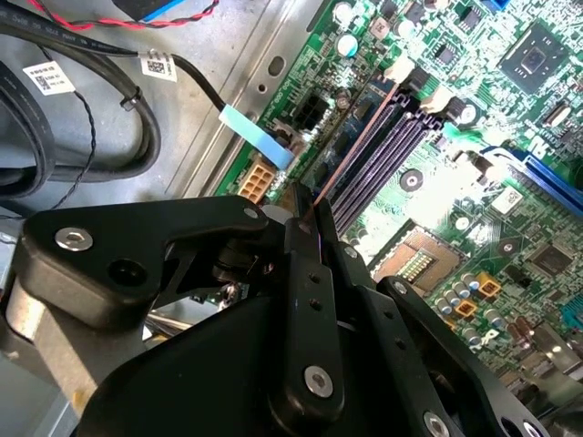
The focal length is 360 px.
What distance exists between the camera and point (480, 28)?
15.0 centimetres

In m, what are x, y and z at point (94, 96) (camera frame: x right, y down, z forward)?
(-0.094, -0.058, 0.171)

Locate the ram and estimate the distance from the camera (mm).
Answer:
(353, 150), 165 mm

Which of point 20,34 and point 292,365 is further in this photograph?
point 20,34

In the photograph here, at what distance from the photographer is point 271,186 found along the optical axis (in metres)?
0.176

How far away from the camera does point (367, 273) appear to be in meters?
0.119

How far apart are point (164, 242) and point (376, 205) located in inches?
5.15

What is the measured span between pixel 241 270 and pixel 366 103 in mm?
94

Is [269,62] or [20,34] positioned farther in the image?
[269,62]

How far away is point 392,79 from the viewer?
14.6 centimetres

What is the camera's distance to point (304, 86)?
0.159m

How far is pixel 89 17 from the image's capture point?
0.151 m

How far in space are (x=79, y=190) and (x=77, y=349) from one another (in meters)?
0.157

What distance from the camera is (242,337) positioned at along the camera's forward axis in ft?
0.243

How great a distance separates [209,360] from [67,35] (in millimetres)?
134

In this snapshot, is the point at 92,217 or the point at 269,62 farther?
the point at 269,62

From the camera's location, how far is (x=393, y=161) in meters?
0.171

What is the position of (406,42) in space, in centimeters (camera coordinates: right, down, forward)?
(4.9, -7.5, 15.2)
